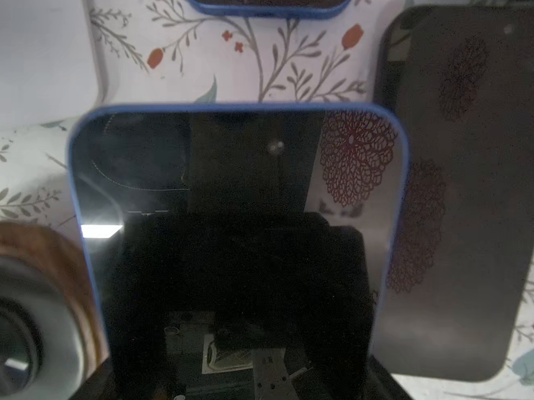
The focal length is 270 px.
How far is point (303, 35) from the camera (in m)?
0.12
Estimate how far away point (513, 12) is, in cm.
10.0
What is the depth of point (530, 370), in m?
0.13
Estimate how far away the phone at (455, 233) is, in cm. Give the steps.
Actual size ≈ 14.7 cm
Edge pixels: (434, 376), (490, 7)
Apparent size = √((490 - 434)² + (376 - 7)²) = 373 px
Depth = focal length · actual size / apparent size = 270 · 14.7 / 373 = 10.6 cm
